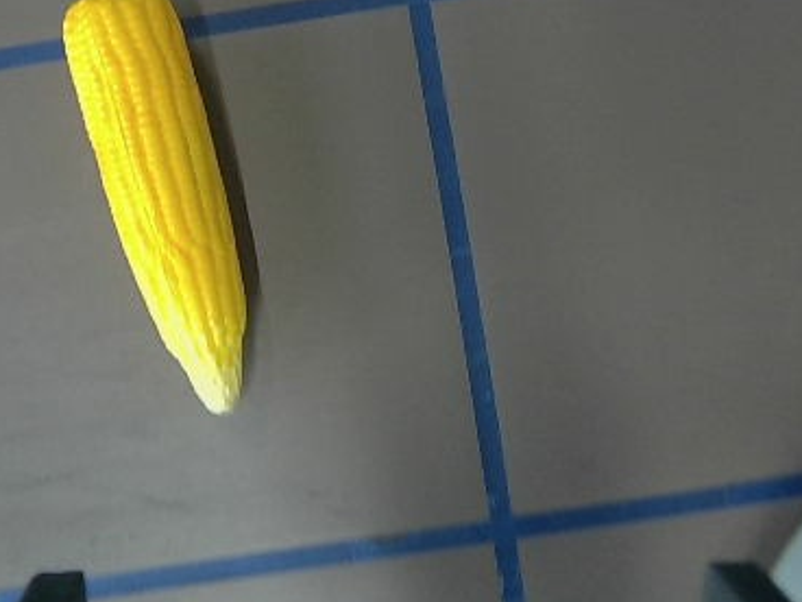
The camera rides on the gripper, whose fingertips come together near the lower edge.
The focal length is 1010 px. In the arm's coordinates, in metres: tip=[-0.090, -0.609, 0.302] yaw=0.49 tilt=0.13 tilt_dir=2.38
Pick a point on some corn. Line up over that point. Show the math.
Corn: pixel (125, 44)
Where the gripper would land: (365, 369)
Gap right in the picture: about -0.097 m
Gap up in the picture: about 0.138 m
Picture right, in the arm's axes = (cos(yaw), sin(yaw)) = (cos(0.49), sin(0.49)) = (0.882, 0.471)
Picture up, in the arm's axes = (-sin(yaw), cos(yaw)) = (-0.471, 0.882)
Move = gap right * picture right + gap up * picture up = -0.097 * (0.882, 0.471) + 0.138 * (-0.471, 0.882) = (-0.151, 0.076) m
Goal = tip + move = (-0.090, -0.609) + (-0.151, 0.076) = (-0.241, -0.533) m
Distance to move = sqrt((-0.151)^2 + 0.076^2) = 0.169 m
Lined up already (within 0.02 m)? 0.169 >= 0.02, so no
